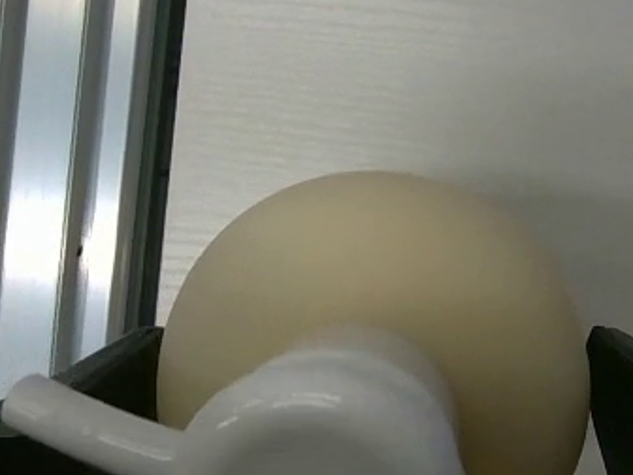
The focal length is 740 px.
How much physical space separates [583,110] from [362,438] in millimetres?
183

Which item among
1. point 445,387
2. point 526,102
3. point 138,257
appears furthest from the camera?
point 138,257

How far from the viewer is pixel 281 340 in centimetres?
11.3

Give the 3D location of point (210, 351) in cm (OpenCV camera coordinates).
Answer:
(-1.7, 1.8, 12.0)

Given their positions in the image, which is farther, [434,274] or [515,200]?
[515,200]

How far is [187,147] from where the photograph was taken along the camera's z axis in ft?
0.810

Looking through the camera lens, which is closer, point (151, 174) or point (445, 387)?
point (445, 387)

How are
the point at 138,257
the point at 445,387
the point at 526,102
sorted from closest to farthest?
the point at 445,387 → the point at 526,102 → the point at 138,257

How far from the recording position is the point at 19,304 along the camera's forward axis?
25.6 cm

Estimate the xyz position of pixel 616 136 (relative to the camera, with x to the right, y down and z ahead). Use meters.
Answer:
(0.094, -0.031, 0.223)

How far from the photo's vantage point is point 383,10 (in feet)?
0.771

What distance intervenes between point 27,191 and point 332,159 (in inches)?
4.08

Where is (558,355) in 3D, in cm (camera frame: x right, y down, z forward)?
(4.0, 1.9, 11.8)

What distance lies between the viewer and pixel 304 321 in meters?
0.112

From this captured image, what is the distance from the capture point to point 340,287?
0.113 m

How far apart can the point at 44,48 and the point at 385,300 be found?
0.621ft

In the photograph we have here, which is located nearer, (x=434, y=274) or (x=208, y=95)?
(x=434, y=274)

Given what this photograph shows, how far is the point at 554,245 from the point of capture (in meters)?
0.227

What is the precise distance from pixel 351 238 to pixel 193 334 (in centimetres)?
3.1

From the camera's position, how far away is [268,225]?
124 millimetres

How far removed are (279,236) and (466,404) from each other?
40 mm

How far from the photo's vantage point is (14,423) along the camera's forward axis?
90 millimetres

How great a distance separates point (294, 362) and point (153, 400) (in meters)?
0.075
